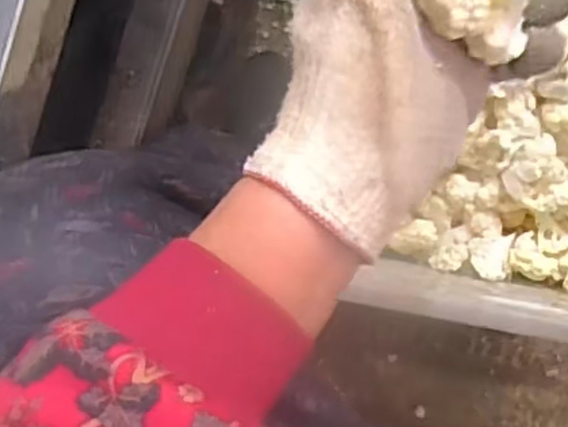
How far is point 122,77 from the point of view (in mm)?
612

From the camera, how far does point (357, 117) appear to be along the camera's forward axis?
283mm

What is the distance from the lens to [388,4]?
0.281 metres

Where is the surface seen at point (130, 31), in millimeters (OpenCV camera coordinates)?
(-111, -136, 617)

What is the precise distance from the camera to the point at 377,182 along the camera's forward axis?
0.295 metres

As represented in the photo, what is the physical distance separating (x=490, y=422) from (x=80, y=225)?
1.823 feet

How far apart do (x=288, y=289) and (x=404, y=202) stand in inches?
2.40

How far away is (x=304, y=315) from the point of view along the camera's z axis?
11.93 inches

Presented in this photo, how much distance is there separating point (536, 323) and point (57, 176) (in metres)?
0.316

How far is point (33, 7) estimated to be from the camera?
1.322 feet

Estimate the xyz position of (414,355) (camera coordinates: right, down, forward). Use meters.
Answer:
(0.138, 0.151, 0.787)

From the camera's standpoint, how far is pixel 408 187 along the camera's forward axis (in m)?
0.307

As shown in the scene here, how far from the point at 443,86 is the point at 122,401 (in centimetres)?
18.2

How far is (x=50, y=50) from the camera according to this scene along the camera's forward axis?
494 mm

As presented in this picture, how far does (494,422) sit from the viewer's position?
0.760 m

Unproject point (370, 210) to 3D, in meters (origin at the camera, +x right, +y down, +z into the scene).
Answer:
(0.035, -0.001, 0.297)
